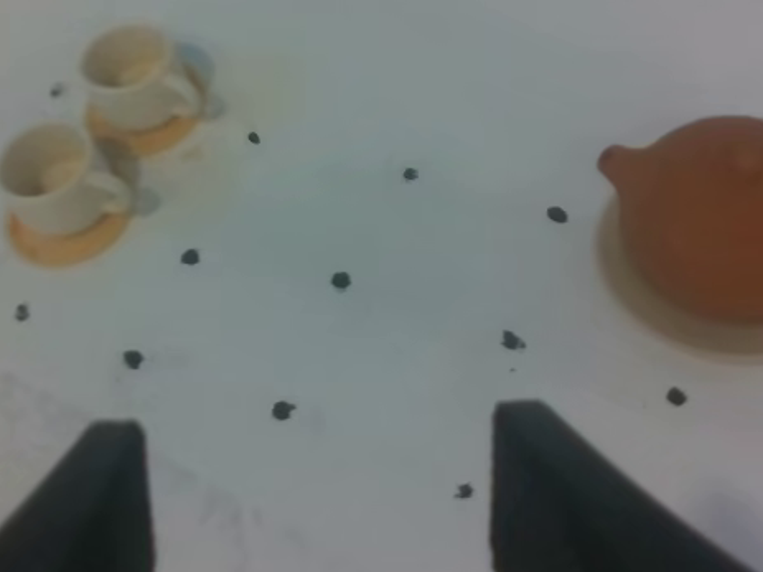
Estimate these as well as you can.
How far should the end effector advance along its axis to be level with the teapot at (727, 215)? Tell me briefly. Close to 256mm.
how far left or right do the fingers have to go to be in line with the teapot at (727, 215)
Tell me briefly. Something like 180mm to the right.
